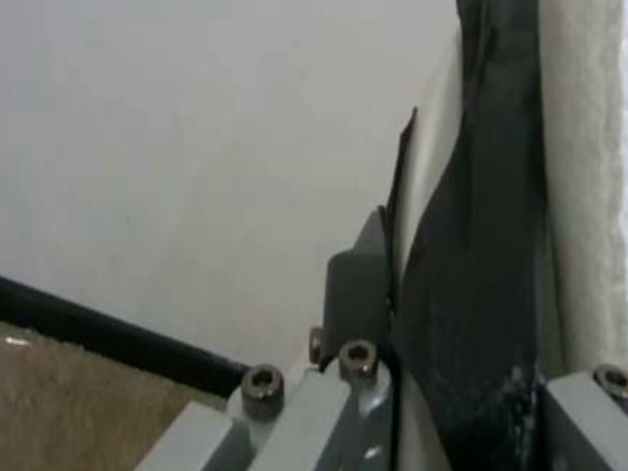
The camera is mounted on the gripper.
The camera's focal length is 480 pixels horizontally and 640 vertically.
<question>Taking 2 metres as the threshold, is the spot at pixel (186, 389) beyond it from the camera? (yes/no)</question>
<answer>No</answer>
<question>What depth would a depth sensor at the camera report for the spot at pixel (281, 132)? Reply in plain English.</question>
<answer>From where the picture was taken, the spot at pixel (281, 132) is about 0.474 metres away.</answer>
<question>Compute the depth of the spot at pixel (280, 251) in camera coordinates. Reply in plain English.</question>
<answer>From where the picture was taken, the spot at pixel (280, 251) is about 0.551 metres away.</answer>
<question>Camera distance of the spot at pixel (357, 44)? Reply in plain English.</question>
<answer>The spot at pixel (357, 44) has a depth from the camera of 0.425 metres.</answer>
